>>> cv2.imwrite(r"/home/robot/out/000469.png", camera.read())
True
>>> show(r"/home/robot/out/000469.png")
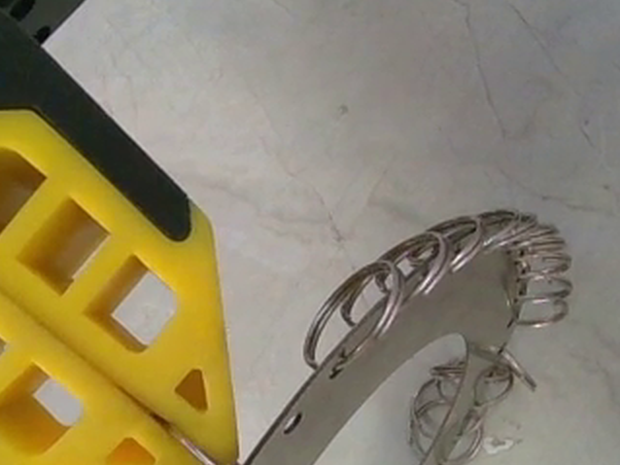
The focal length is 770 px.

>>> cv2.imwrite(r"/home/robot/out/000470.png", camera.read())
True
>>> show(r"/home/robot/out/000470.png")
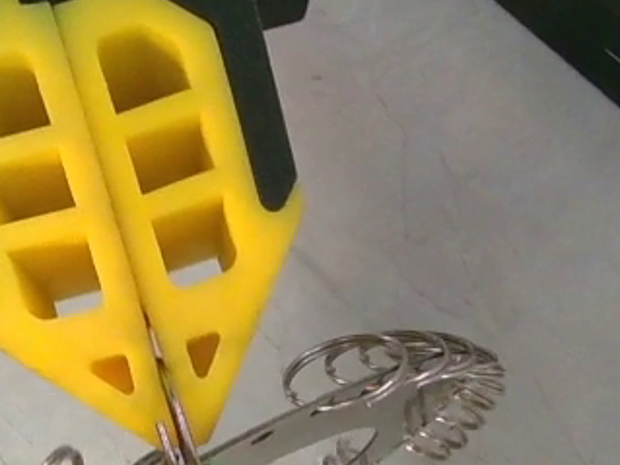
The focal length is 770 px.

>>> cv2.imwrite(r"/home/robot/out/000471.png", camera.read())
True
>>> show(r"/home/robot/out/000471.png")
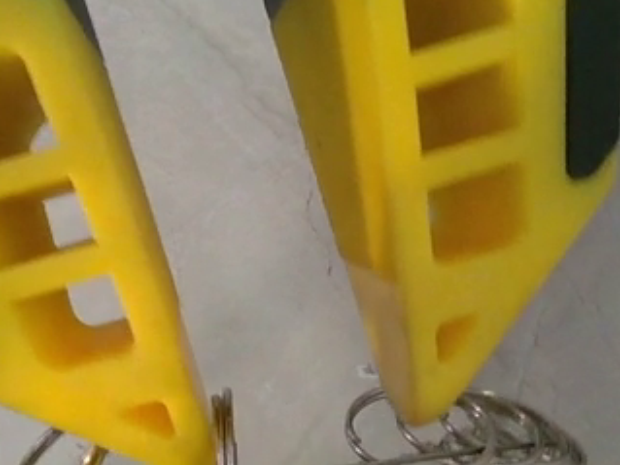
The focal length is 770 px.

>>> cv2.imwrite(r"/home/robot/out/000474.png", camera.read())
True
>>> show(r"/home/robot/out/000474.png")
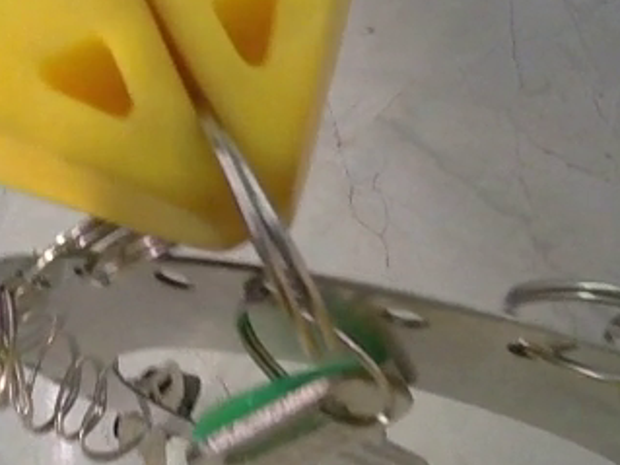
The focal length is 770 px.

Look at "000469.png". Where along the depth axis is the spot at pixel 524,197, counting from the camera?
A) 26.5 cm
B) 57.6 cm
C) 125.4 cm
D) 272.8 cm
A
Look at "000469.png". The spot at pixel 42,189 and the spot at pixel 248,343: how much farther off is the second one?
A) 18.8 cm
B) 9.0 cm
A
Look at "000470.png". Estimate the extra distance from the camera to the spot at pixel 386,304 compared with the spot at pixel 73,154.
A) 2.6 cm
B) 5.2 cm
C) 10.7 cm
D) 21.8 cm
D
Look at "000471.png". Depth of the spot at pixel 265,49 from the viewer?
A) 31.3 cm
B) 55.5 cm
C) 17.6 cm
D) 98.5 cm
A
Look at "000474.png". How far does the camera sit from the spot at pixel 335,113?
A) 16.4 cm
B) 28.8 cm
B
